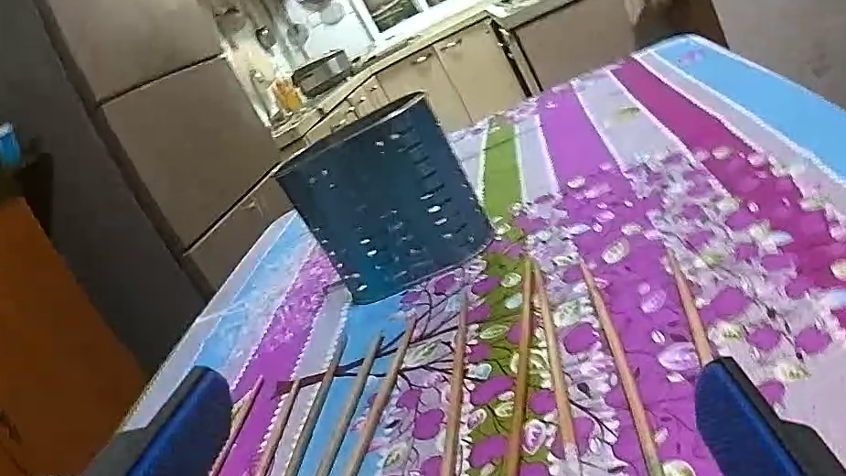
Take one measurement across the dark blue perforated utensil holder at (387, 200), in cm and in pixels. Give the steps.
True size ≈ 14.3 cm
Edges: (315, 239), (459, 165)
Size in pixels = √((459 - 315)² + (239 - 165)²) = 162 px
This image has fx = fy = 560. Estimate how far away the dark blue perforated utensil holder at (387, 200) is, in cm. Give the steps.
Depth = focal length × true size / size in pixels = 560 × 14.3 / 162 = 49.4 cm
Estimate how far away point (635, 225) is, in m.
0.40
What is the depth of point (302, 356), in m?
0.47
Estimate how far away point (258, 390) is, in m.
0.45
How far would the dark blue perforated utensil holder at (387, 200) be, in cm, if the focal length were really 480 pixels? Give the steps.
Depth = focal length × true size / size in pixels = 480 × 14.3 / 162 = 42.4 cm
